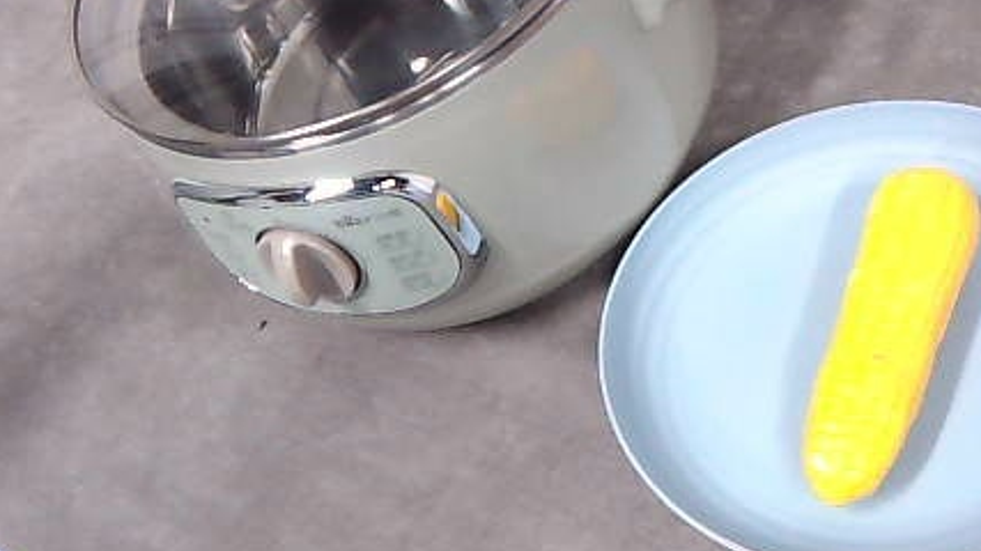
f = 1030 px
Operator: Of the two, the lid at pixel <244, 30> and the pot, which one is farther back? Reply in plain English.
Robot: The lid, I'd say.
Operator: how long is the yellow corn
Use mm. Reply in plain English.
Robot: Looks like 129 millimetres.
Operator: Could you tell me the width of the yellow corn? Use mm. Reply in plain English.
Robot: I'd say 34 millimetres.
